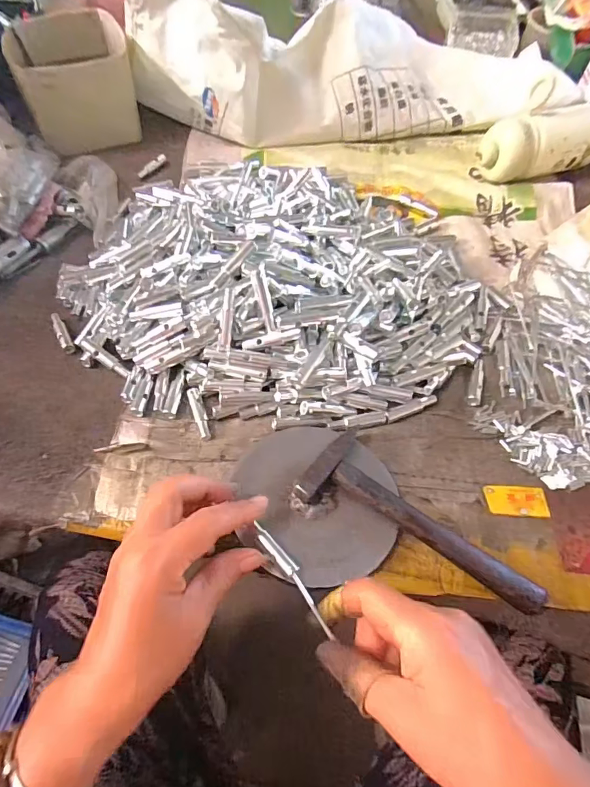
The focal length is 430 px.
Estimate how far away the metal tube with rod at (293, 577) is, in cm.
29.3
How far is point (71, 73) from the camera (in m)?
0.557
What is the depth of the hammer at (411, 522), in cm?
31.6
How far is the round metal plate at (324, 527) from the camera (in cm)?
32.9
